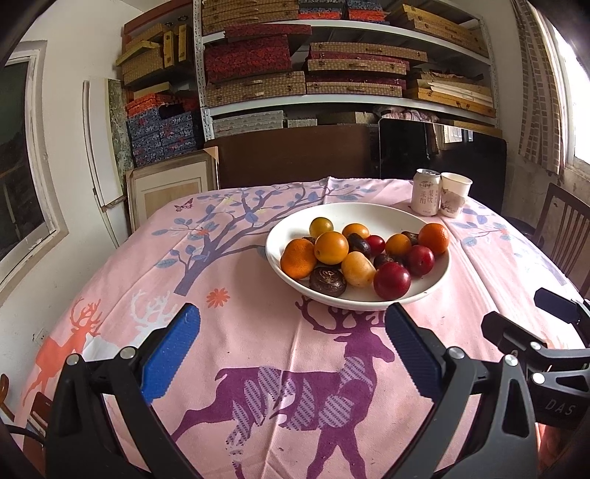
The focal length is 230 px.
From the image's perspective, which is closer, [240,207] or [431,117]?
[240,207]

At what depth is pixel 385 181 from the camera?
58.9cm

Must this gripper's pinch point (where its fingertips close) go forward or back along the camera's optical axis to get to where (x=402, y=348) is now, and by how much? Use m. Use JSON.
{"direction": "back", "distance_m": 0.044}

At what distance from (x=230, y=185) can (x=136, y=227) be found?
26.61 inches

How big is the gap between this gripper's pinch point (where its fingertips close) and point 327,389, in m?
0.097

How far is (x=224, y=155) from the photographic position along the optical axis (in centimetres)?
112.4

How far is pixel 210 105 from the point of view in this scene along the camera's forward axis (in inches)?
39.34

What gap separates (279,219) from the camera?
0.450 metres

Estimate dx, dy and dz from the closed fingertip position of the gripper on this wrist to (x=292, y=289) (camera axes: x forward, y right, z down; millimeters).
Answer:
(139, 2, 22)

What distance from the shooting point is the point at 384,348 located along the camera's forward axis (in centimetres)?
18.6

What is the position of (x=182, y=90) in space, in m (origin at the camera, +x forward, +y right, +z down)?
(1.286, -0.829, -1.149)

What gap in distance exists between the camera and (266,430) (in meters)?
0.130

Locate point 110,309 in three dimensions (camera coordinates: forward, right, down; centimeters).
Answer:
(23.5, -25.8, 9.5)

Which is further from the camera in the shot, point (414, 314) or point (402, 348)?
point (414, 314)

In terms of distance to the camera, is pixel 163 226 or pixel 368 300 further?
pixel 163 226

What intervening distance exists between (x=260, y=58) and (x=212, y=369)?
46.55 inches

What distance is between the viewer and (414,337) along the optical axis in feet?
0.254

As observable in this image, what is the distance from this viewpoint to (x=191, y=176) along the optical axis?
43.88 inches

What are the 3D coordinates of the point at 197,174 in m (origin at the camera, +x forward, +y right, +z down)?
(1.111, -0.508, -0.365)

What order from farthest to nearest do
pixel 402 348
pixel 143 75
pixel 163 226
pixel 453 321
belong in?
pixel 143 75, pixel 163 226, pixel 453 321, pixel 402 348

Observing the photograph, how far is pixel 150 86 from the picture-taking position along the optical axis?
1.033 m

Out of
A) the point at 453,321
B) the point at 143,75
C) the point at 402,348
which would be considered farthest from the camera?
the point at 143,75

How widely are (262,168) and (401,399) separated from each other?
1161 millimetres

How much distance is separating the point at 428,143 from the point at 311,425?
49.85 inches

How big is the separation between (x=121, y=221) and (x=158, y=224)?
1035 mm

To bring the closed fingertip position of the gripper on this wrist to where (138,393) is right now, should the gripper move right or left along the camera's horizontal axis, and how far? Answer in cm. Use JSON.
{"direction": "left", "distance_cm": 4.5}

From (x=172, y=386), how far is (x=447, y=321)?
0.291m
